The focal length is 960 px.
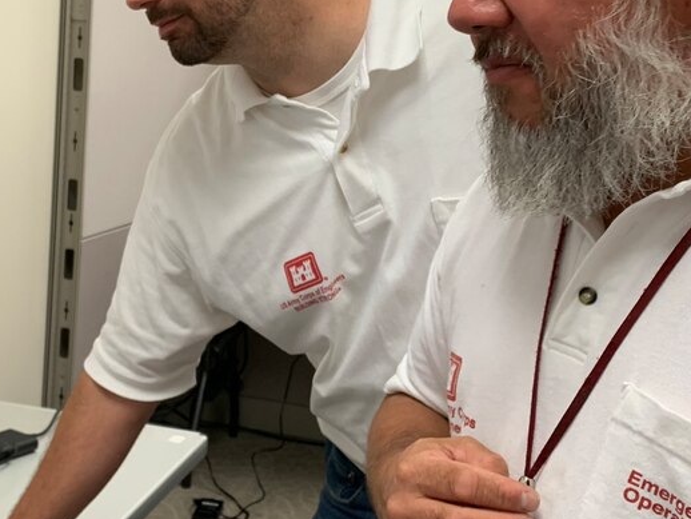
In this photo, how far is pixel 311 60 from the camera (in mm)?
1410

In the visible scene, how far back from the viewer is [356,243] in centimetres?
137

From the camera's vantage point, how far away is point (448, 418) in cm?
109

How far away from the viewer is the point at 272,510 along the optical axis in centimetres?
333

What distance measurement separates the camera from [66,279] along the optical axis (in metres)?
2.71

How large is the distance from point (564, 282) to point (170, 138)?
76 centimetres

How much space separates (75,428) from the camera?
1379mm

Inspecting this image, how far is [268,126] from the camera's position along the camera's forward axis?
1.41 meters

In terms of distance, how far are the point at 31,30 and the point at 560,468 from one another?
205 cm

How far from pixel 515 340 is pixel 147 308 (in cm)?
67

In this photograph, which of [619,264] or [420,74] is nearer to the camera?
[619,264]

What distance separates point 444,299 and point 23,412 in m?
1.04

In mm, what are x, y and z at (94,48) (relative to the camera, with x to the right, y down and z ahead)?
(-708, -594, 2628)

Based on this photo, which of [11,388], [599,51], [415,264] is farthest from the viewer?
[11,388]

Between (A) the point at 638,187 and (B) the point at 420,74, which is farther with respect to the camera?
(B) the point at 420,74

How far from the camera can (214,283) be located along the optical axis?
1428 mm

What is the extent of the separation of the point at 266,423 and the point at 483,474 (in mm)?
3248

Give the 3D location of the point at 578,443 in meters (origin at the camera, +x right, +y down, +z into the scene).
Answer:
(0.20, 0.16, 0.87)

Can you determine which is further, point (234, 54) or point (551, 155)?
point (234, 54)

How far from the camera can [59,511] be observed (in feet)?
4.17

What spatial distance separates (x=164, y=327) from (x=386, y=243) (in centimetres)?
36

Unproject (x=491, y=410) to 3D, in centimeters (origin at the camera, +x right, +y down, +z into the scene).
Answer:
(14, 15, 97)

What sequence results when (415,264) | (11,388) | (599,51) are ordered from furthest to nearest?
(11,388), (415,264), (599,51)
